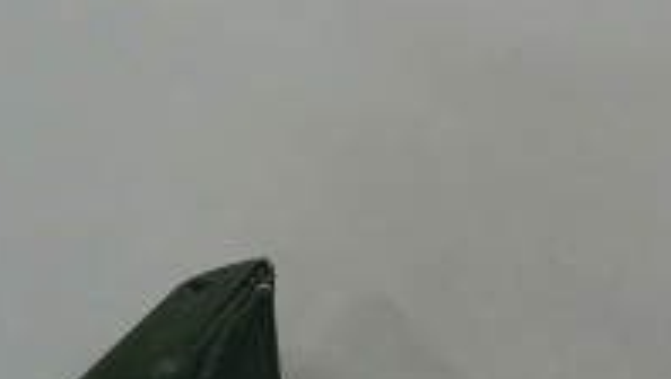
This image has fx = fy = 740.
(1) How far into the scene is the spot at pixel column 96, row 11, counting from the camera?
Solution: 168 mm
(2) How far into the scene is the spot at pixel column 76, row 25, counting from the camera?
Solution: 167 mm
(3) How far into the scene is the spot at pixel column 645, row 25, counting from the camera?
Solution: 145 mm
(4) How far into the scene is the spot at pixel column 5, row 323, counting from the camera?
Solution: 132 mm
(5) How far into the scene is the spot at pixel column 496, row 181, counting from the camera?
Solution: 132 mm
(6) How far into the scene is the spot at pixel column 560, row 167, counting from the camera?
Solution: 131 mm
